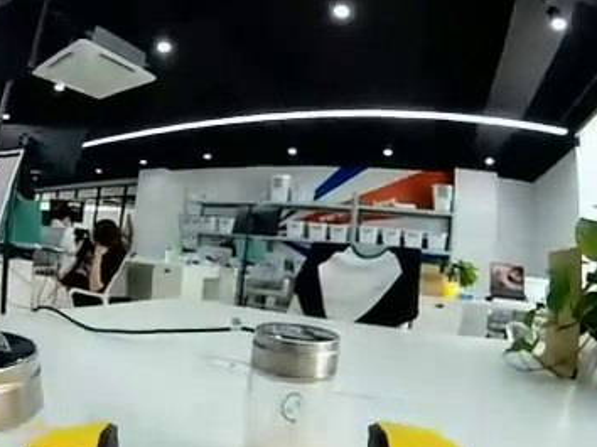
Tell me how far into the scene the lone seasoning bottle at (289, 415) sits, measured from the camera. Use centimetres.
18.3 centimetres
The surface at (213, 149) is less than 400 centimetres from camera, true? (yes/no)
no
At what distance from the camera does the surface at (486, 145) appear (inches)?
180.9 inches
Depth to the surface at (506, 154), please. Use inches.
179.7 inches
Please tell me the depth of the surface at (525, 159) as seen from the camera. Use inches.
172.2 inches
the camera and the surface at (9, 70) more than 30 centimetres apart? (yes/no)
yes
